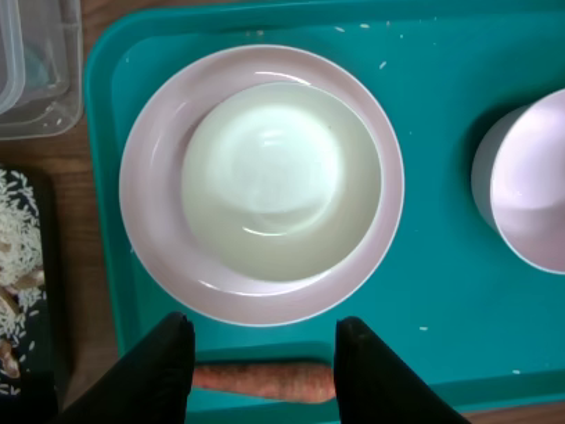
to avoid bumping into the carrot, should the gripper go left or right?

Left

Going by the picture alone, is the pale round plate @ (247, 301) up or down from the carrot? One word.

Up

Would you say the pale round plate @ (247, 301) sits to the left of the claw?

Yep

